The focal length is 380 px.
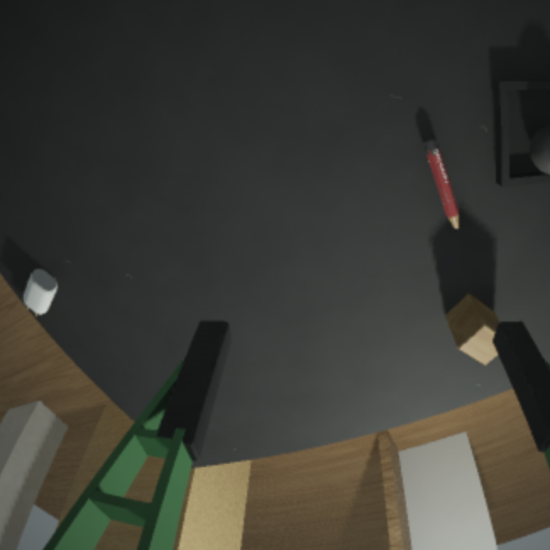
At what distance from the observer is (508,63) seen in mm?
214

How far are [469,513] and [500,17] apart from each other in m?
1.81

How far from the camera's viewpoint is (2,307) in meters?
1.51

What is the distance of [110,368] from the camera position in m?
0.43

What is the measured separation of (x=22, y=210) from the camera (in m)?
0.33

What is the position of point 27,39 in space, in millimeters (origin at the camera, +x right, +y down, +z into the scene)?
(-216, -196, 236)

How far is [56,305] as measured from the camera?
1.271 ft

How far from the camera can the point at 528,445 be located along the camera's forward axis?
1745mm

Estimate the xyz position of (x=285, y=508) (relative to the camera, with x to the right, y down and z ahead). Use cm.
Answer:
(3.1, 159.2, 228.1)

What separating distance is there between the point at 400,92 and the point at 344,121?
4.6 cm

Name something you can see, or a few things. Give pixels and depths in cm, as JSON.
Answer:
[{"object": "charger", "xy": [39, 291], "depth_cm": 34.8}, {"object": "block", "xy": [474, 329], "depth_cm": 29.5}, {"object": "pencil", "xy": [442, 180], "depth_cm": 26.3}]

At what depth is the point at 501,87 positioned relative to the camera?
0.22 m

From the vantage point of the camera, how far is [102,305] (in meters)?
0.38
